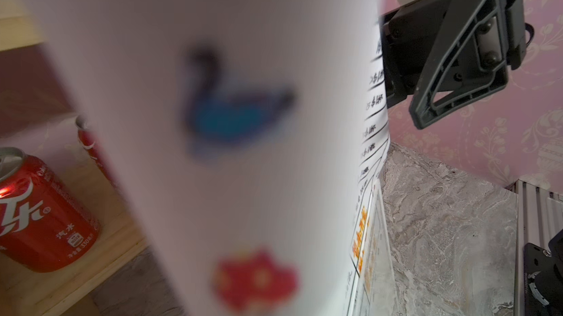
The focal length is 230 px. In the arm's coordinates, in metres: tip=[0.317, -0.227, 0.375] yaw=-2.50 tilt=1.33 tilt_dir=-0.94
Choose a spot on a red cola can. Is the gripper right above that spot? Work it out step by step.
Red cola can: pixel (36, 224)
Spot straight below the gripper: below the image
Gap right in the image ≈ -0.234 m
Gap up in the image ≈ 0.078 m
Image right, in the arm's axes = (cos(yaw), sin(yaw)) = (cos(-2.50), sin(-2.50)) = (-0.801, -0.598)
Image up, in the arm's axes = (-sin(yaw), cos(yaw)) = (0.598, -0.801)
Move = gap right * image right + gap up * image up = -0.234 * (-0.801, -0.598) + 0.078 * (0.598, -0.801) = (0.234, 0.077) m
Goal = tip + move = (0.317, -0.227) + (0.234, 0.077) = (0.551, -0.150) m
Distance to move = sqrt(0.234^2 + 0.077^2) = 0.246 m
Lined up (within 0.02 m)? 0.246 >= 0.02, so no
